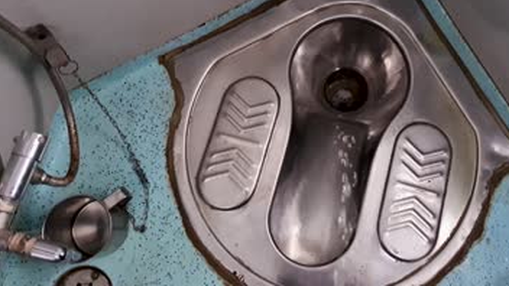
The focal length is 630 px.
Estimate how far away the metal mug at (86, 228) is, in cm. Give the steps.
Endpoints: (42, 227), (128, 227)
Real size ≈ 12.2 cm
Size in the image = 128 − 42 = 86 px
Distance from the camera = focal length × real size ÷ size in the image = 630 × 12.2 ÷ 86 = 89.4 cm
